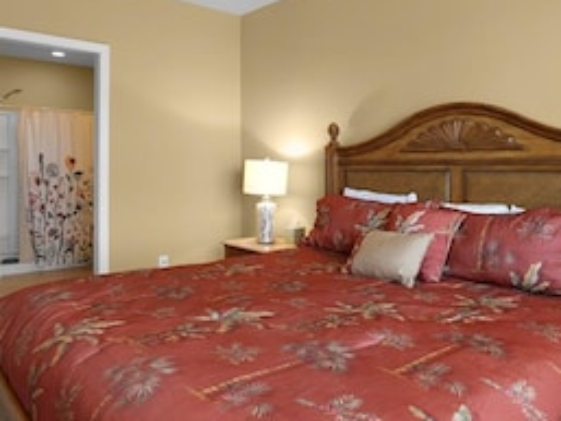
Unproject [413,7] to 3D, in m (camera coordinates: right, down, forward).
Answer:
(0.90, -1.36, 3.30)

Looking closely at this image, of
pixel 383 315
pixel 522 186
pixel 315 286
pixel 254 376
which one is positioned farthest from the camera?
pixel 522 186

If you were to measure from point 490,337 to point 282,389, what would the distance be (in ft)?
2.49

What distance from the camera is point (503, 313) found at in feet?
6.20

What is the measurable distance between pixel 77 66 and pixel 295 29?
3.59 meters

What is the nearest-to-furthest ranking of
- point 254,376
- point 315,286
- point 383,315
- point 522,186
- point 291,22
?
1. point 254,376
2. point 383,315
3. point 315,286
4. point 522,186
5. point 291,22

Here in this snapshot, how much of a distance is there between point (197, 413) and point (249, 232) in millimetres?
3847

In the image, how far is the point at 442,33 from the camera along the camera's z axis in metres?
3.14

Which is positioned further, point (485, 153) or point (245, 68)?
point (245, 68)

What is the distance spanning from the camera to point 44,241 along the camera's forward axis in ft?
21.0

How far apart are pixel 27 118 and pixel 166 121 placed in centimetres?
268

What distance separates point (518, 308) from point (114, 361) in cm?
143

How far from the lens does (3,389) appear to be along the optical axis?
1.89m

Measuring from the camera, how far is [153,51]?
4.37m

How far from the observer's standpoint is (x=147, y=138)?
174 inches

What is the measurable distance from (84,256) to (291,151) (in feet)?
12.0

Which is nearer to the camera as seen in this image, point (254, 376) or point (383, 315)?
point (254, 376)

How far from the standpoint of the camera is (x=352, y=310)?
6.29 ft

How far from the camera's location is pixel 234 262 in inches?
114

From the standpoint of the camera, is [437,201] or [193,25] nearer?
[437,201]

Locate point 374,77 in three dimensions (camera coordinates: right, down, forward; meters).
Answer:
(0.69, -0.96, 3.60)

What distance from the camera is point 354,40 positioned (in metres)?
3.73

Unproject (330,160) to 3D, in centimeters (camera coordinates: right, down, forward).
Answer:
(40, -39, 384)
